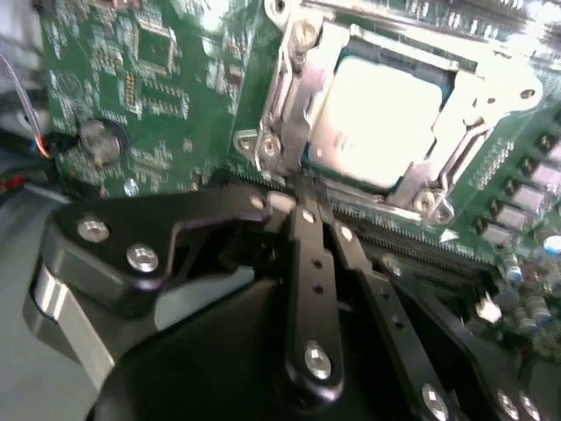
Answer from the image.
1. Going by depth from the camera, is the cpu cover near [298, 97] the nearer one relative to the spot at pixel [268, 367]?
no
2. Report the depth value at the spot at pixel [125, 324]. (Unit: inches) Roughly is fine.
3
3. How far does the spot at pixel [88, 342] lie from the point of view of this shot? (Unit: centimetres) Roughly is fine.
7
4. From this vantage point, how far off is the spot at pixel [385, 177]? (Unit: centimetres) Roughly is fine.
14
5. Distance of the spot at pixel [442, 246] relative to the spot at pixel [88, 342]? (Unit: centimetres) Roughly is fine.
15
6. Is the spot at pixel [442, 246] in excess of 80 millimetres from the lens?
yes
